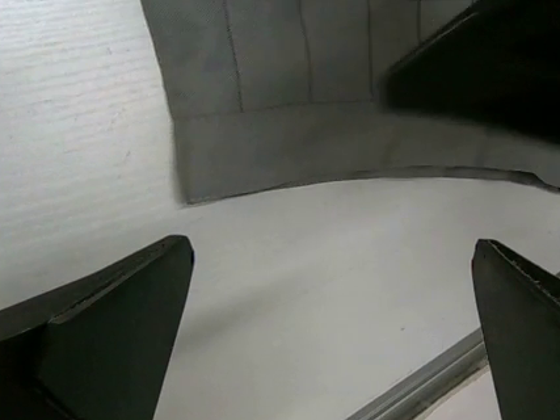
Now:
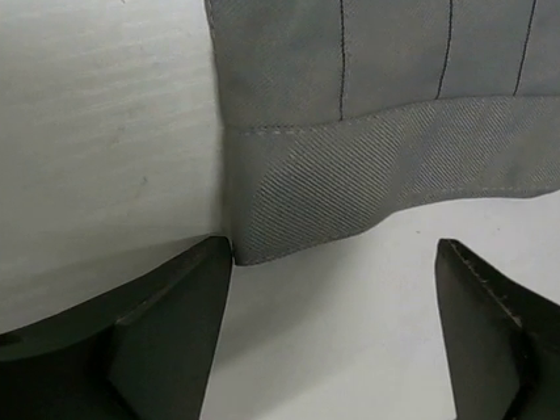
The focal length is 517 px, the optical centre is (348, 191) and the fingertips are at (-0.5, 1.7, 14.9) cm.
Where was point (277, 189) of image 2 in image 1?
[208, 156]
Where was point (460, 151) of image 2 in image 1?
[338, 139]
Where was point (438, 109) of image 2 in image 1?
[313, 109]
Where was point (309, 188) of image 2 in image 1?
[229, 157]
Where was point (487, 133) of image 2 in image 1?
[357, 128]
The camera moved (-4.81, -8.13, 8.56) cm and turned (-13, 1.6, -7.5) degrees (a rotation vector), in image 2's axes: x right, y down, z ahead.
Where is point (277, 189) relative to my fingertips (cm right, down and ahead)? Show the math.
Match in image 1: (208, 156)
Lens distortion: small
Corrected for the turn = (208, 156) rotated by (13, -1.6, 7.5) degrees = (199, 13)
Disparity in y = 13 - 189 = -176 px
Pixels from centre = 13 - 191 = -178 px
Depth = (focal length * move down - pixels from centre * move ahead) / disparity = (517 * (-8.13) - (-178) * 8.56) / (-176) = (-4203.21 - (-1523.68)) / (-176) = -2679.53 / (-176) = 15.2 cm
Right of the camera = (x - centre x) * depth / focal length = (277 - 348) * 15.2 / 517 = -2.1 cm
Down from the camera = (y - centre y) * depth / focal length = (189 - 191) * 15.2 / 517 = -0.1 cm
From the fingertips = (right, down, depth) - fingertips = (-2.1, -0.1, 15.2) - (-0.5, 1.7, 14.9) = (-1.6, -1.8, 0.3) cm
Between the fingers? maybe
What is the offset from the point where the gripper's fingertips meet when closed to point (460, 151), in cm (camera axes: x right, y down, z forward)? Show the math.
Match in image 1: (338, 139)
Lens distortion: small
Corrected for the turn = (338, 139) rotated by (13, -1.6, 7.5) degrees = (338, 14)
Disparity in y = 14 - 151 = -137 px
Pixels from centre = 14 - 191 = -177 px
Depth = (focal length * move down - pixels from centre * move ahead) / disparity = (517 * (-8.13) - (-177) * 8.56) / (-137) = (-4203.21 - (-1515.12)) / (-137) = -2688.09 / (-137) = 19.6 cm
Right of the camera = (x - centre x) * depth / focal length = (460 - 348) * 19.6 / 517 = 4.2 cm
Down from the camera = (y - centre y) * depth / focal length = (151 - 191) * 19.6 / 517 = -1.5 cm
From the fingertips = (right, down, depth) - fingertips = (4.2, -1.5, 19.6) - (-0.5, 1.7, 14.9) = (4.7, -3.2, 4.7) cm
Between the fingers? no
